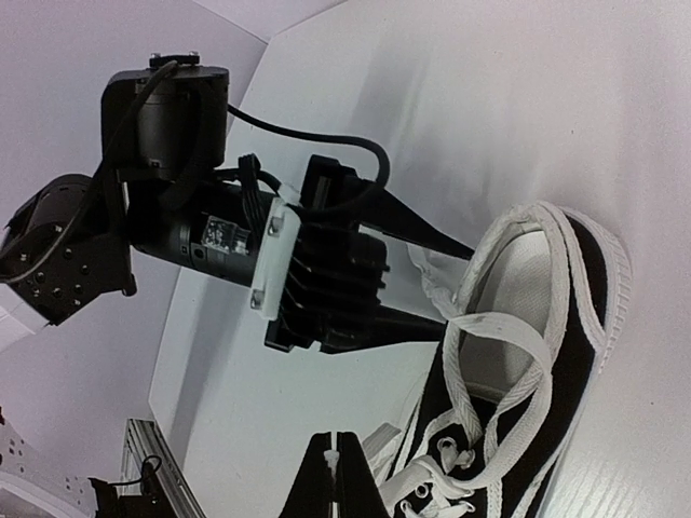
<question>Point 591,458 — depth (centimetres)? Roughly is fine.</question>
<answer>14 centimetres</answer>
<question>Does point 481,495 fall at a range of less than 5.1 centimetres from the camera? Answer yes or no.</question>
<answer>no</answer>
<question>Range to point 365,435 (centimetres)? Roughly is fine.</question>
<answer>25 centimetres</answer>
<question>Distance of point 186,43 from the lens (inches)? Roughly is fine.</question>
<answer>20 inches</answer>
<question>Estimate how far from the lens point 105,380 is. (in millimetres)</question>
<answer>541 millimetres</answer>
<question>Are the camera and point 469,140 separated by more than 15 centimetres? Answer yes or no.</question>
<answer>yes</answer>
